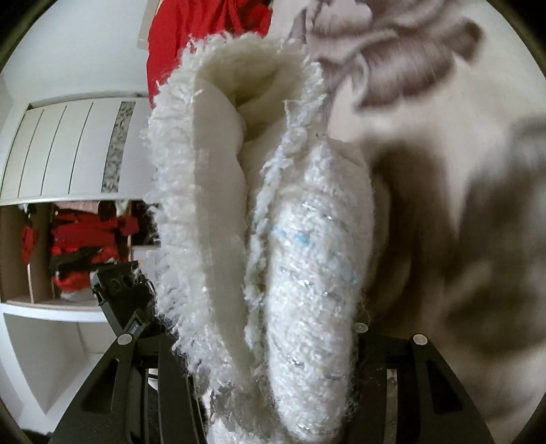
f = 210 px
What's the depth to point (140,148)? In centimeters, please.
138.5
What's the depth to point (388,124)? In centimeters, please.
19.7
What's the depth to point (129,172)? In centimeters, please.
134.2
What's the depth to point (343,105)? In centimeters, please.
24.8
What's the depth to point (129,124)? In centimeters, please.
131.9
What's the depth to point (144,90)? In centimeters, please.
126.4
